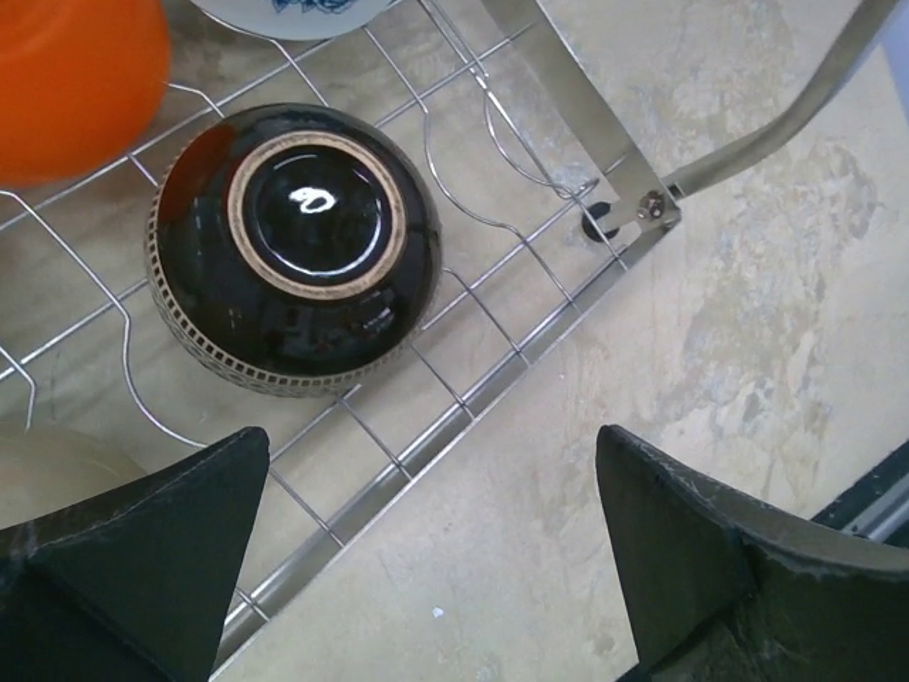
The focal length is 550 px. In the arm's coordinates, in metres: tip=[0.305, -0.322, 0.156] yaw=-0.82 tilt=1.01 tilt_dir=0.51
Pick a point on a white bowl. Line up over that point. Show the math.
White bowl: pixel (270, 24)
Where the gripper would land: (344, 430)
Gap right in the picture ≈ -0.046 m
Gap up in the picture ≈ 0.159 m
Picture right, in the arm's axes = (cos(yaw), sin(yaw)) = (cos(-0.82), sin(-0.82)) = (0.682, -0.731)
Picture up, in the arm's axes = (-sin(yaw), cos(yaw)) = (0.731, 0.682)
Move = gap right · picture right + gap up · picture up = -0.046 · (0.682, -0.731) + 0.159 · (0.731, 0.682) = (0.085, 0.142) m
Target = tip + move = (0.305, -0.322) + (0.085, 0.142) = (0.390, -0.180) m
Distance to move = √(0.085² + 0.142²) = 0.165 m
Already lined up (within 0.02 m)? 0.165 ≥ 0.02, so no
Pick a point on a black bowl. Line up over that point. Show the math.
Black bowl: pixel (294, 245)
Where the gripper would land: (344, 430)
Gap right in the picture ≈ -0.036 m
Gap up in the picture ≈ 0.057 m
Picture right, in the arm's axes = (cos(yaw), sin(yaw)) = (cos(-0.82), sin(-0.82)) = (0.682, -0.731)
Picture up, in the arm's axes = (-sin(yaw), cos(yaw)) = (0.731, 0.682)
Move = gap right · picture right + gap up · picture up = -0.036 · (0.682, -0.731) + 0.057 · (0.731, 0.682) = (0.017, 0.065) m
Target = tip + move = (0.305, -0.322) + (0.017, 0.065) = (0.322, -0.257) m
Distance to move = √(0.017² + 0.065²) = 0.067 m
Already lined up (within 0.02 m)? 0.067 ≥ 0.02, so no
